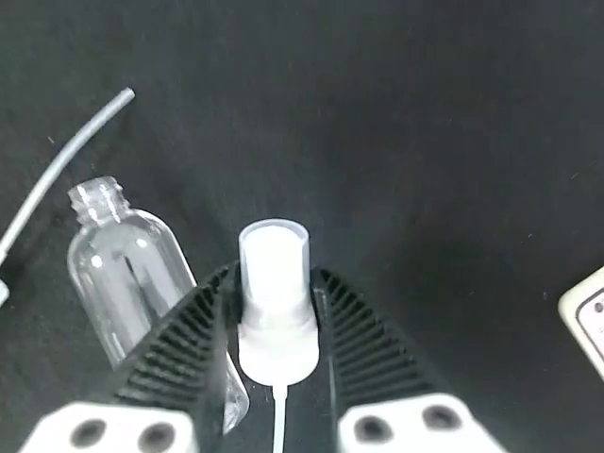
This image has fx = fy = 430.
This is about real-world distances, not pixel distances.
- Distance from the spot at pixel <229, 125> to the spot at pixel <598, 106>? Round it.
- Approx. 0.16 m.
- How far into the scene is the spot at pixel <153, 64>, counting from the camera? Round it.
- Approx. 0.19 m.
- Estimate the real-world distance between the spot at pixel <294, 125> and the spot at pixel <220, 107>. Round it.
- Approx. 0.03 m.
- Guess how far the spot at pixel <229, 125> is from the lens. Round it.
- Approx. 0.19 m.
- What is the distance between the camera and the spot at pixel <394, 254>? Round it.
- Approx. 0.20 m.
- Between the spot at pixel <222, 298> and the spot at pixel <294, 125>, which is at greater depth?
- The spot at pixel <294, 125>.
